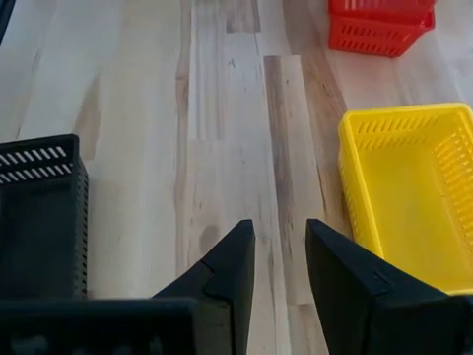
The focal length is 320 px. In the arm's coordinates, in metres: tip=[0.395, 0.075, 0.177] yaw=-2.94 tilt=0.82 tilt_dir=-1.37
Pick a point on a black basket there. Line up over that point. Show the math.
Black basket there: at (8, 207)
Spot straight below the gripper: (263, 295)
Error right in the image ~ -0.235 m
Error up in the image ~ 0.073 m
Image right, in the arm's axes = (cos(yaw), sin(yaw)) = (cos(-2.94), sin(-2.94)) = (-0.980, -0.200)
Image up, in the arm's axes = (-sin(yaw), cos(yaw)) = (0.200, -0.980)
Move = error right * image right + error up * image up = -0.235 * (-0.980, -0.200) + 0.073 * (0.200, -0.980) = (0.245, -0.025) m
Target = tip + move = (0.395, 0.075) + (0.245, -0.025) = (0.640, 0.050) m
Distance to move = sqrt(0.245**2 + (-0.025)**2) = 0.246 m
Lined up already (within 0.02 m)? 0.246 >= 0.02, so no
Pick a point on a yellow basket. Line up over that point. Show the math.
Yellow basket: at (436, 217)
Spot straight below the gripper: (263, 295)
Error right in the image ~ 0.165 m
Error up in the image ~ 0.070 m
Image right, in the arm's axes = (cos(yaw), sin(yaw)) = (cos(-2.94), sin(-2.94)) = (-0.980, -0.200)
Image up, in the arm's axes = (-sin(yaw), cos(yaw)) = (0.200, -0.980)
Move = error right * image right + error up * image up = 0.165 * (-0.980, -0.200) + 0.070 * (0.200, -0.980) = (-0.148, -0.102) m
Target = tip + move = (0.395, 0.075) + (-0.148, -0.102) = (0.247, -0.027) m
Distance to move = sqrt((-0.148)**2 + (-0.102)**2) = 0.180 m
Lined up already (within 0.02 m)? 0.180 >= 0.02, so no
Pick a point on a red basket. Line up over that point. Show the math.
Red basket: at (378, 35)
Spot straight below the gripper: (263, 295)
Error right in the image ~ 0.132 m
Error up in the image ~ 0.273 m
Image right, in the arm's axes = (cos(yaw), sin(yaw)) = (cos(-2.94), sin(-2.94)) = (-0.980, -0.200)
Image up, in the arm's axes = (-sin(yaw), cos(yaw)) = (0.200, -0.980)
Move = error right * image right + error up * image up = 0.132 * (-0.980, -0.200) + 0.273 * (0.200, -0.980) = (-0.075, -0.294) m
Target = tip + move = (0.395, 0.075) + (-0.075, -0.294) = (0.320, -0.219) m
Distance to move = sqrt((-0.075)**2 + (-0.294)**2) = 0.303 m
Lined up already (within 0.02 m)? 0.303 >= 0.02, so no
